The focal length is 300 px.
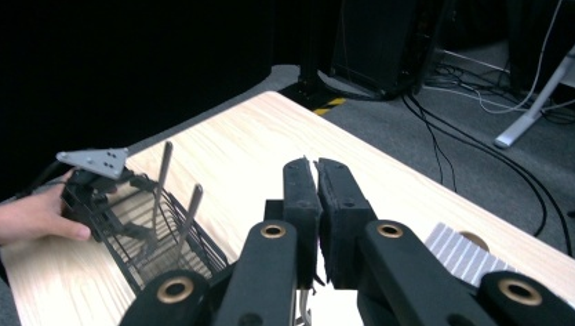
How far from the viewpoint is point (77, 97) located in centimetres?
110.9

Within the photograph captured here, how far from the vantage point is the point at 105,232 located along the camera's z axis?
40.6 cm

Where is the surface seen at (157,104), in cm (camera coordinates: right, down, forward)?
(-58.6, -26.5, 134.8)

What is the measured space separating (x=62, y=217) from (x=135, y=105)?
96.2 centimetres

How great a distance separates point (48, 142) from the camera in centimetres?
112.4

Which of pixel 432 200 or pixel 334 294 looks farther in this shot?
pixel 432 200

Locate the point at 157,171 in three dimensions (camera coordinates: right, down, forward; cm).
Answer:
(-24.3, 1.7, 56.0)

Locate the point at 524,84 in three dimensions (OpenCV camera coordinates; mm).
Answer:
(1519, -499, 1910)

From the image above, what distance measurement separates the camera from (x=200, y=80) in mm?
1441

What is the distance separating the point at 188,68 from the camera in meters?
1.359

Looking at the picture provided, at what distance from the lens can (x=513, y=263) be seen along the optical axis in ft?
1.410

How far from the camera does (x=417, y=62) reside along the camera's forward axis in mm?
1802

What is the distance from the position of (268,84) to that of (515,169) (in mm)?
1386

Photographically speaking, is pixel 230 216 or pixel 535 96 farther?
pixel 535 96

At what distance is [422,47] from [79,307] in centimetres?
201.1

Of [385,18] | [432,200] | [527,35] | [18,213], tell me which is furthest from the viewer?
[527,35]

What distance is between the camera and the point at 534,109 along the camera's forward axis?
1.635 meters

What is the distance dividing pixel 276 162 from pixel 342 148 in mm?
139

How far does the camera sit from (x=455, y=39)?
2.073 m

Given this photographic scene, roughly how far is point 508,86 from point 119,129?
7.587 feet

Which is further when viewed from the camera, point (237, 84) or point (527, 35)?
point (527, 35)

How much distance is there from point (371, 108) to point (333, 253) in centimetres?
183.8

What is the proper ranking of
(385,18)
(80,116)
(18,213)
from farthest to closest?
(385,18) → (80,116) → (18,213)
